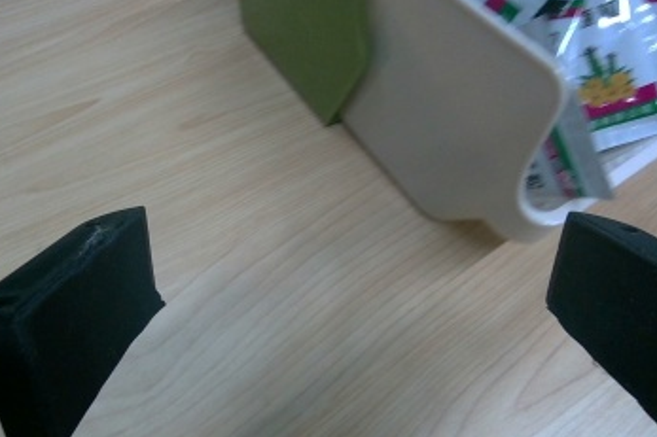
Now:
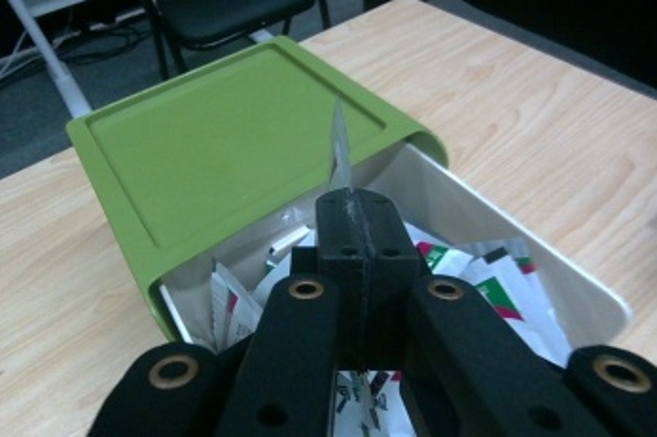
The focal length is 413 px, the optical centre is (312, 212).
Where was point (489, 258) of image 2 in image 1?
out of view
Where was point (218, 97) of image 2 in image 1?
out of view
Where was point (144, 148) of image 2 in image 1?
out of view
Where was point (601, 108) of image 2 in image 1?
out of view
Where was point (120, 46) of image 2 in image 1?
out of view
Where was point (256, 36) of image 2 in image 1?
out of view
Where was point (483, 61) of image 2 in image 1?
out of view
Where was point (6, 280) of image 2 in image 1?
[90, 34]
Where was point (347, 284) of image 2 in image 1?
on the gripper
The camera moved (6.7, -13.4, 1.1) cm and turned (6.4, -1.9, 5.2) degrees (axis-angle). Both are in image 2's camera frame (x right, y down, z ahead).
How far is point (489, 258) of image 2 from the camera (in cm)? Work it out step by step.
In image 1: out of view, so can't triangulate
Estimated depth ≈ 17.1 cm
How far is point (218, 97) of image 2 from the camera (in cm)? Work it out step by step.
In image 1: out of view, so can't triangulate
Estimated depth ≈ 22.3 cm
